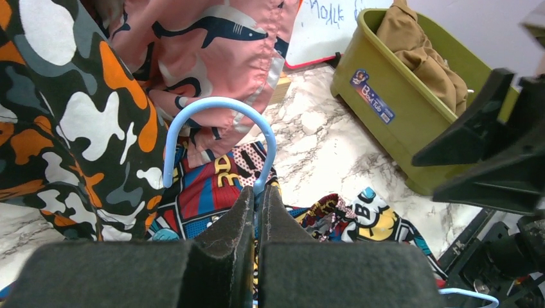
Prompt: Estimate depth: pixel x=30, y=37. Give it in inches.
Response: 4.9 in

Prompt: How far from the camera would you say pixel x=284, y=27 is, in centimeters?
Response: 24.0 cm

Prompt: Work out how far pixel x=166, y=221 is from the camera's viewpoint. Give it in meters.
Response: 0.355 m

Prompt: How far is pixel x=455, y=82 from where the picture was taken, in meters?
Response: 0.510 m

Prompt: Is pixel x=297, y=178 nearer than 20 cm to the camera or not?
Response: no

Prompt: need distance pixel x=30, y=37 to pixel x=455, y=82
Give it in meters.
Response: 0.594 m

